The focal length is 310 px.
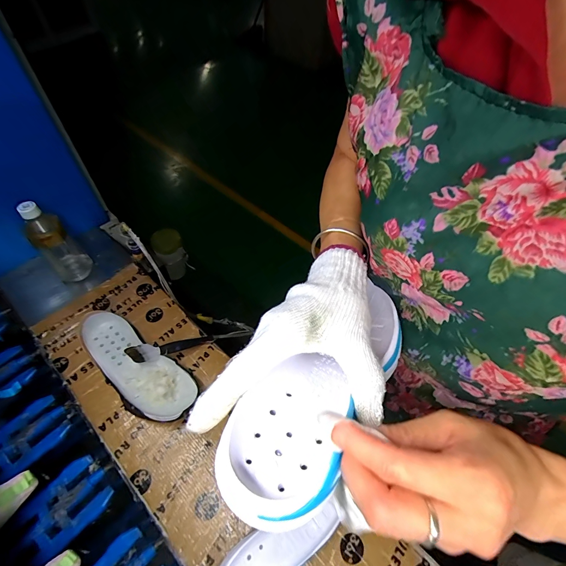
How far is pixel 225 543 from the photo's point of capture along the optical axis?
0.433 m

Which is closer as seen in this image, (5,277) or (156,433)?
(156,433)

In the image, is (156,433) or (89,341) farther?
(89,341)

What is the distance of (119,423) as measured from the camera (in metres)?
0.519

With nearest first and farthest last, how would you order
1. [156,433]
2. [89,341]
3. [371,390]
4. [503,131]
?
[503,131] → [371,390] → [156,433] → [89,341]

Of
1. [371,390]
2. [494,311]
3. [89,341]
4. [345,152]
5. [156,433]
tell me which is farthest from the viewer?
[89,341]

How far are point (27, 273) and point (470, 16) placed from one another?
2.854 feet

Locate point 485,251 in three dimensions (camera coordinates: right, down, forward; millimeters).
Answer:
(113, -18, 174)

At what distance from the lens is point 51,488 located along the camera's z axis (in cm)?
49.8

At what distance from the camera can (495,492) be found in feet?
0.451

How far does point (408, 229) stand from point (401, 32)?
11.4 cm

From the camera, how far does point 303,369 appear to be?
0.819 feet

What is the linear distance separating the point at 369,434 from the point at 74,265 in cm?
74.7

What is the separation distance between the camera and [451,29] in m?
0.161

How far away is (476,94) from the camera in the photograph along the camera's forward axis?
0.497 ft

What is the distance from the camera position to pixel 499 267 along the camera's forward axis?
16.9cm

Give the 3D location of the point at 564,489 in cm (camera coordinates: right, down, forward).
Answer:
(16.1, 11.8, 17.8)

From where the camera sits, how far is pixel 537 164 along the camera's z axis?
0.145 m

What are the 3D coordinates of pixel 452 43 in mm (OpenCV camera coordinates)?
(88, -124, 162)

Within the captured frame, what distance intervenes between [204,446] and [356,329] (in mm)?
399

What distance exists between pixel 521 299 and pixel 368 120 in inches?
5.86

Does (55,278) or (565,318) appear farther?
(55,278)

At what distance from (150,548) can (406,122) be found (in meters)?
0.617
